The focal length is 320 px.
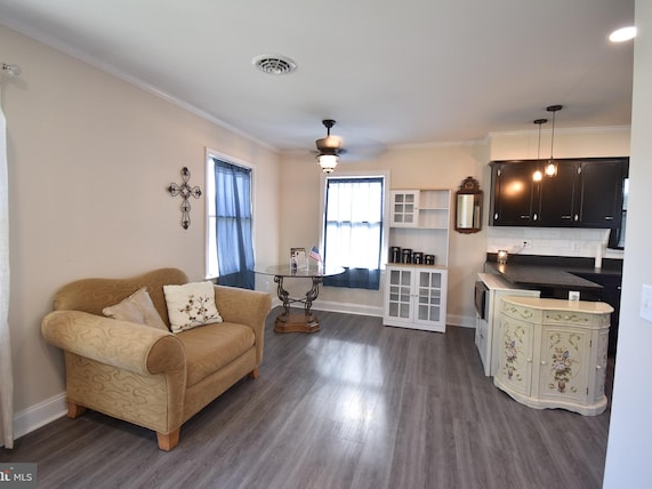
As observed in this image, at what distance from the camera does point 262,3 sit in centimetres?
172

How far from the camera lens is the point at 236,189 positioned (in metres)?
4.04

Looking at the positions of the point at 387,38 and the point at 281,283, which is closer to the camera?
the point at 387,38

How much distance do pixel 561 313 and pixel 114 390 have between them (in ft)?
10.4

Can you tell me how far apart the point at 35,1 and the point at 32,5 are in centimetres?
6

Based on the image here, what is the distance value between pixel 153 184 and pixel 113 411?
72.5 inches

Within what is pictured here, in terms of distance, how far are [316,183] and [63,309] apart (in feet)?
12.0

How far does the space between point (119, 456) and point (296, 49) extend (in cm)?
280

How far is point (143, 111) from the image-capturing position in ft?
8.98

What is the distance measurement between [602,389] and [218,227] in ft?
12.7

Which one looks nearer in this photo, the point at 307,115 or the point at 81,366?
the point at 81,366

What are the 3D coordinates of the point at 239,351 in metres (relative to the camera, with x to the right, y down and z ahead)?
(-0.69, 0.85, 2.50)

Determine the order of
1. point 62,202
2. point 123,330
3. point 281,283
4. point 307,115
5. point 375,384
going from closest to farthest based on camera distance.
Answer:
1. point 123,330
2. point 62,202
3. point 375,384
4. point 307,115
5. point 281,283

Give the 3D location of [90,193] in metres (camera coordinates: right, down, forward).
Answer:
(-1.75, -0.38, 2.33)

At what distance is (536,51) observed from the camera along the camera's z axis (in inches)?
83.4

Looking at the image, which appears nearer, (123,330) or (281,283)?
(123,330)

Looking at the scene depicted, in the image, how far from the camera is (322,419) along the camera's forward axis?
2253mm

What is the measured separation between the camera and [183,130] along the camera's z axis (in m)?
3.17

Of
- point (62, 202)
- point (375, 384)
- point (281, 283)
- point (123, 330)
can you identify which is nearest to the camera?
point (123, 330)

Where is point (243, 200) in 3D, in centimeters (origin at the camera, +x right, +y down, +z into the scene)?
(-111, -59, 422)

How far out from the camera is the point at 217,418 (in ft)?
7.33

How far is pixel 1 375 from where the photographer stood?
5.84ft

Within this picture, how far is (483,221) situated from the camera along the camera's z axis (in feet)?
14.2
